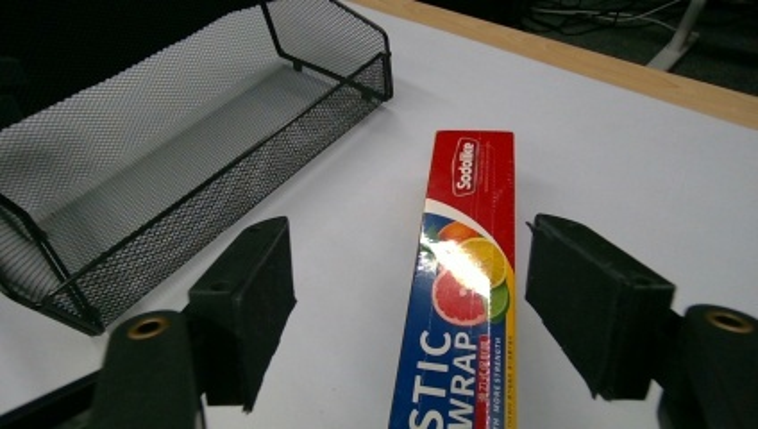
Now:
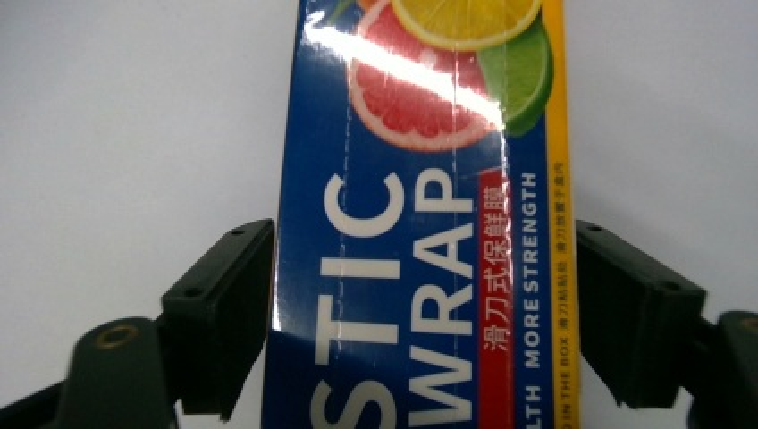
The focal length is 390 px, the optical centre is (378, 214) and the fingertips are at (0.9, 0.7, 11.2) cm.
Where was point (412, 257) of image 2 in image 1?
[452, 364]
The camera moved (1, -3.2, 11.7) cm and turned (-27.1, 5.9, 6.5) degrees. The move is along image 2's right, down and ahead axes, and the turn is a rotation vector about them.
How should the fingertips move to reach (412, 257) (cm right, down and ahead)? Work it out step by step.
In image 1: (452, 364)
Lens distortion: small
Corrected for the turn = (452, 364) rotated by (27.1, -5.9, -6.5) degrees = (413, 166)
Parallax in y = 166 - 257 = -91 px
Pixels from centre = 166 - 214 = -48 px
Depth = (focal length * move down - pixels from centre * move ahead) / parallax = (390 * (-3.2) - (-48) * 11.7) / (-91) = (-1248 - (-561.6)) / (-91) = -686.4 / (-91) = 7.5 cm
Right of the camera = (x - centre x) * depth / focal length = (412 - 378) * 7.5 / 390 = 0.7 cm
Down from the camera = (y - centre y) * depth / focal length = (257 - 214) * 7.5 / 390 = 0.8 cm
From the fingertips = (right, down, depth) - fingertips = (0.7, 0.8, 7.5) - (0.9, 0.7, 11.2) = (-0.2, 0.1, -3.7) cm
Between the fingers? maybe
